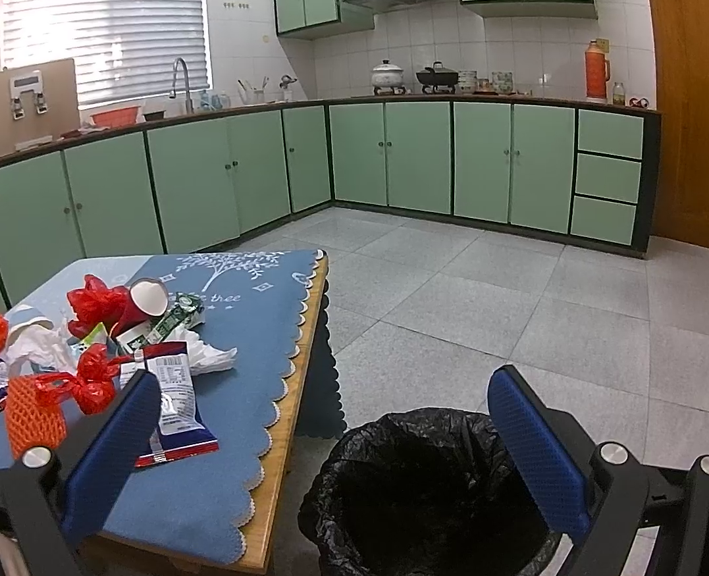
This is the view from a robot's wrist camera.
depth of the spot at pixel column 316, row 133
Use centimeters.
That's 264.4 centimeters.
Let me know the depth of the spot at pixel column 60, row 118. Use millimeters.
Around 1447 millimeters.
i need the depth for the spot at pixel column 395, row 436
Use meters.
The camera is 0.590 meters from the spot at pixel column 395, row 436.
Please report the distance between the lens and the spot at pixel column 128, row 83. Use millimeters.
Maybe 1957 millimeters.
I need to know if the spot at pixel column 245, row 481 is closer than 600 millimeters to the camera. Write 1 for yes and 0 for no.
1
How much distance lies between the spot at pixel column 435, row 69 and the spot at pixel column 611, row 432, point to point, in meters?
2.220 meters
